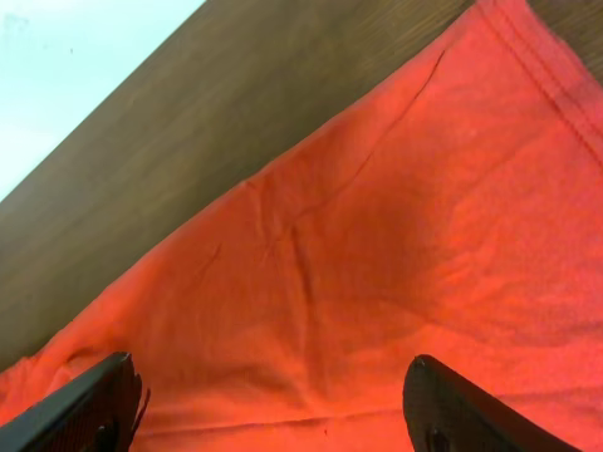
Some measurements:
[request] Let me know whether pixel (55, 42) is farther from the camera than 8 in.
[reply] Yes
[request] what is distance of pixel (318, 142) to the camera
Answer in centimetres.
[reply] ~23.6 cm
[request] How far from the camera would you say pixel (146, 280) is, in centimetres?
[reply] ~29.8 cm
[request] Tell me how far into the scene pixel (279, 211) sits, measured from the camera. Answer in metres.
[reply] ~0.244 m
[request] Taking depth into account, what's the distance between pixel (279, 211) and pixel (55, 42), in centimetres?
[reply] ~24.9 cm
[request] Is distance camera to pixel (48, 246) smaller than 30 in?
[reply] Yes
